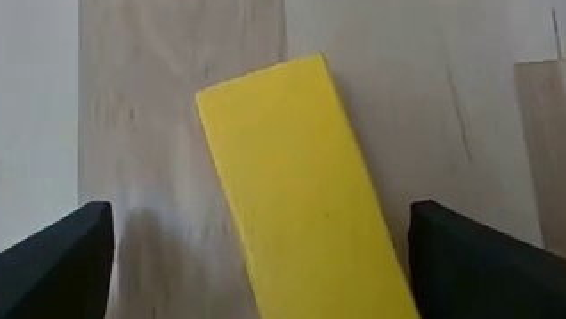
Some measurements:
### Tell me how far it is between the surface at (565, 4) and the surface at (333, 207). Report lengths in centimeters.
Estimated: 6 centimeters.

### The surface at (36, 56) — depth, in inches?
Looks like 5 inches.

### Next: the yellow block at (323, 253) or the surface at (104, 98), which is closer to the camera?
Closer: the yellow block at (323, 253)

